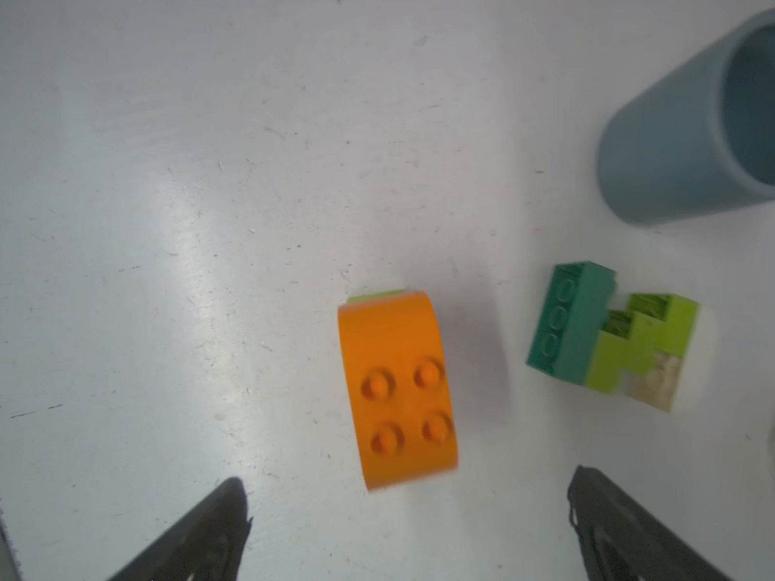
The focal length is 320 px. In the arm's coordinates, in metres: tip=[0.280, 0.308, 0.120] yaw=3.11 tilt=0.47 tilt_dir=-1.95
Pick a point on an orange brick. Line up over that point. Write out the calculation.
Orange brick: at (398, 388)
Where the gripper would land: (396, 472)
Gap right in the image ≈ 0.001 m
Gap up in the image ≈ 0.026 m
Image right, in the arm's axes = (cos(yaw), sin(yaw)) = (cos(3.11), sin(3.11)) = (-1.000, 0.032)
Image up, in the arm's axes = (-sin(yaw), cos(yaw)) = (-0.032, -1.000)
Move = gap right * image right + gap up * image up = 0.001 * (-1.000, 0.032) + 0.026 * (-0.032, -1.000) = (-0.002, -0.026) m
Goal = tip + move = (0.280, 0.308) + (-0.002, -0.026) = (0.278, 0.282) m
Distance to move = sqrt((-0.002)^2 + (-0.026)^2) = 0.026 m
Lined up before the move (within 0.02 m)? 0.026 >= 0.02, so no
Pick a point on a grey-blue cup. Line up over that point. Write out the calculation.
Grey-blue cup: at (715, 116)
Where the gripper would land: (396, 472)
Gap right in the image ≈ 0.132 m
Gap up in the image ≈ 0.122 m
Image right, in the arm's axes = (cos(yaw), sin(yaw)) = (cos(3.11), sin(3.11)) = (-1.000, 0.032)
Image up, in the arm's axes = (-sin(yaw), cos(yaw)) = (-0.032, -1.000)
Move = gap right * image right + gap up * image up = 0.132 * (-1.000, 0.032) + 0.122 * (-0.032, -1.000) = (-0.136, -0.118) m
Goal = tip + move = (0.280, 0.308) + (-0.136, -0.118) = (0.144, 0.190) m
Distance to move = sqrt((-0.136)^2 + (-0.118)^2) = 0.180 m
Lined up before the move (within 0.02 m)? 0.180 >= 0.02, so no
